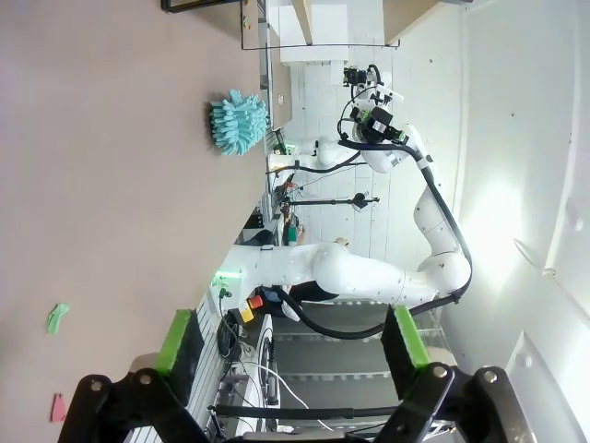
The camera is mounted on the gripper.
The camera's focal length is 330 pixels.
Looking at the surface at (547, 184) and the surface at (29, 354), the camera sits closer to the surface at (29, 354).
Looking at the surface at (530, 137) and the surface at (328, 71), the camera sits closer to the surface at (530, 137).
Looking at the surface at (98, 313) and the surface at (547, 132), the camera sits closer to the surface at (98, 313).
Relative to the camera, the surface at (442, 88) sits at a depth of 10.3 ft.
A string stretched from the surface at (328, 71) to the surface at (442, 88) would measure 4.1 ft.
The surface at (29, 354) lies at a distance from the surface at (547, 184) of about 9.9 ft.
